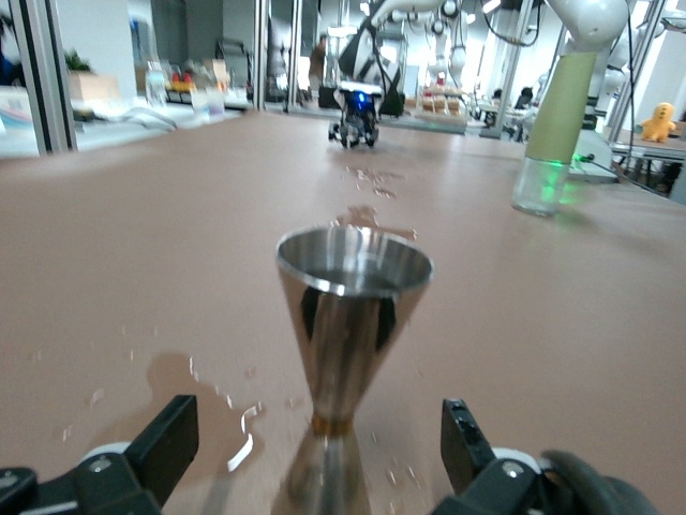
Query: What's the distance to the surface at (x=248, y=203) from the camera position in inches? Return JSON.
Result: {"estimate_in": 22.0}
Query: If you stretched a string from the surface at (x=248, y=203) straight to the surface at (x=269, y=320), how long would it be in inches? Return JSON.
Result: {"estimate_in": 11.6}
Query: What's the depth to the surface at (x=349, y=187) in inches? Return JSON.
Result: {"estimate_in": 27.3}
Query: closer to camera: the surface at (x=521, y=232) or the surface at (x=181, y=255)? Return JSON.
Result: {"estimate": "surface at (x=181, y=255)"}
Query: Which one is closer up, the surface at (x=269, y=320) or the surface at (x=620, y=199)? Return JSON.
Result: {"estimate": "surface at (x=269, y=320)"}
